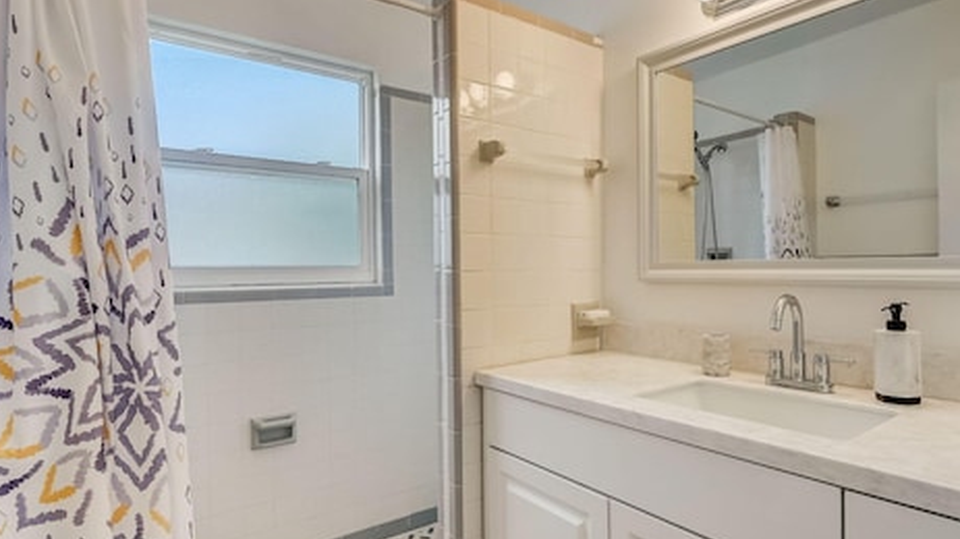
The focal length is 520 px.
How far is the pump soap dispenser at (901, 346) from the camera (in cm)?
107.2
